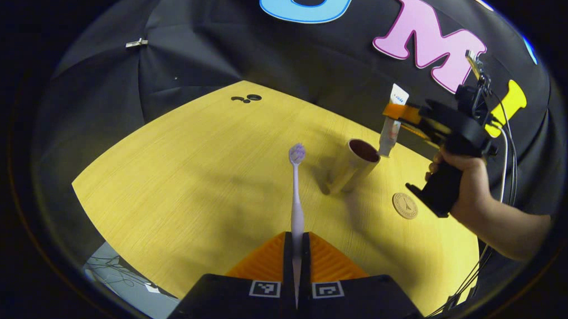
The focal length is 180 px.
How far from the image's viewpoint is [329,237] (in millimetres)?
267

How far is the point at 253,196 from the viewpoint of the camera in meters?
0.30

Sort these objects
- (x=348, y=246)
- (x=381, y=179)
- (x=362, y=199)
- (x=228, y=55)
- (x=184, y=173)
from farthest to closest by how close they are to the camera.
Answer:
(x=228, y=55) > (x=381, y=179) > (x=362, y=199) > (x=184, y=173) > (x=348, y=246)

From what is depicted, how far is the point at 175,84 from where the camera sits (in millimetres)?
555

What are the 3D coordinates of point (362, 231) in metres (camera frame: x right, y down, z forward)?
(0.143, 0.155, 0.287)

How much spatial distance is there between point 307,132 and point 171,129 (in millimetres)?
362

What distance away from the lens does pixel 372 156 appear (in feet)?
1.09

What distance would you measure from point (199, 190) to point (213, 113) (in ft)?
0.88

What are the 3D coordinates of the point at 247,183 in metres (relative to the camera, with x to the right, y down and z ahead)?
(-0.065, 0.050, 0.314)

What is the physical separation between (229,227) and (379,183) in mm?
363

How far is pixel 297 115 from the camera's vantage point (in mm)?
557

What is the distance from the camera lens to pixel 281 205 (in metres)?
0.30

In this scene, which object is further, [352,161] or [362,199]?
[362,199]

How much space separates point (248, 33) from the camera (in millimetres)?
465

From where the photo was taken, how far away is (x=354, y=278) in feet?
0.24

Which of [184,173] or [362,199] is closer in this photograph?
[184,173]

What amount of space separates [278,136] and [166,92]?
529 millimetres

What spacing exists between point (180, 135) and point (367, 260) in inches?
18.68

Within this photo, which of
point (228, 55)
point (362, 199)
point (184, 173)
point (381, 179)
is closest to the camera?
point (184, 173)

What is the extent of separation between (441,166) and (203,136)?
1.476 ft

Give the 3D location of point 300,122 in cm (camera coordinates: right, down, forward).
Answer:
(4.8, -12.8, 52.6)

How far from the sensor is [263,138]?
1.388ft

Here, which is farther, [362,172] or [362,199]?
[362,199]
